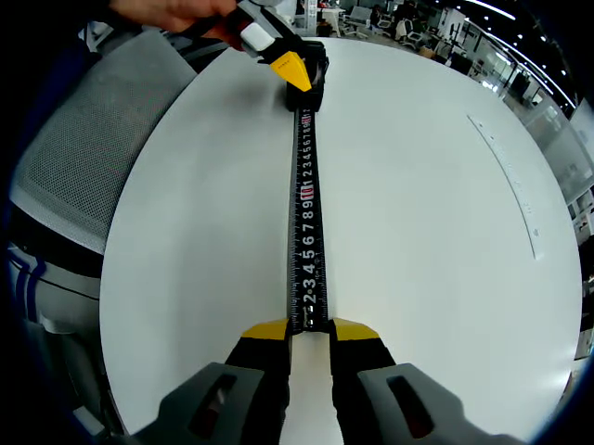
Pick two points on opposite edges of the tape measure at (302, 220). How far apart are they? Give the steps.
Real span ≈ 2.2 cm
Edges: (290, 221), (321, 220)
Apparent span = √((321 − 290)² + (221 − 220)²) = 31 px
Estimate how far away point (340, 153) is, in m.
0.185
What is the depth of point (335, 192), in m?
0.167
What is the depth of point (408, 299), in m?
0.131
